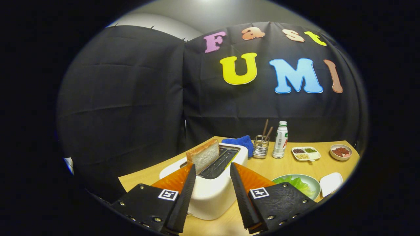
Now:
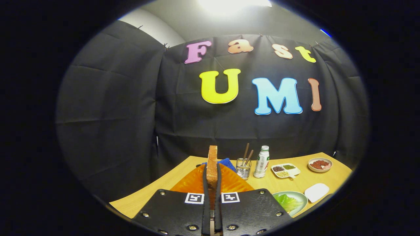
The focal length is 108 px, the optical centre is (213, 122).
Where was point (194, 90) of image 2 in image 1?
[216, 75]
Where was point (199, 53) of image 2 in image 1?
[216, 42]
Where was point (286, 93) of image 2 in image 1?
[304, 73]
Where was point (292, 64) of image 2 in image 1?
[305, 46]
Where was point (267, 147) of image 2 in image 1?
[285, 122]
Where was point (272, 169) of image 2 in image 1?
[292, 151]
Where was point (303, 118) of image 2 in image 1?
[325, 98]
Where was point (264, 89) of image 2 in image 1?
[282, 69]
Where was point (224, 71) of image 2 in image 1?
[242, 56]
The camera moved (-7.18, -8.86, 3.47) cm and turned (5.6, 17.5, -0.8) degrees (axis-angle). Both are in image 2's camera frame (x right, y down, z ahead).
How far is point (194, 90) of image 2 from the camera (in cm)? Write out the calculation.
In image 1: (216, 75)
Lens distortion: too large to triangulate
Estimated depth: about 81.4 cm
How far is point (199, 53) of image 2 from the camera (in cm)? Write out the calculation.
In image 1: (216, 42)
Lens distortion: too large to triangulate
Estimated depth: about 82.8 cm
